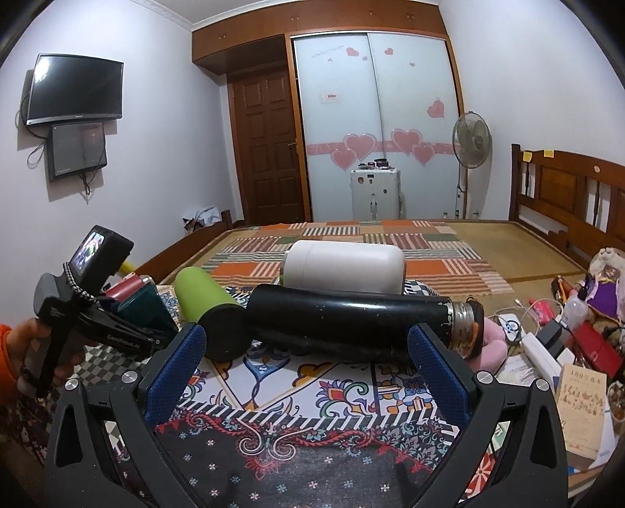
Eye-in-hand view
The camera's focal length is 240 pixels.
1. Please report the distance between the lens and the patterned cloth at pixel (313, 395).
0.6 feet from the camera.
2. What's the depth to the point at (255, 136)?
Roughly 8.4 feet.
3. Please compute the straight-line distance between the point at (455, 242) and the point at (192, 178).
Roughly 7.0 feet.
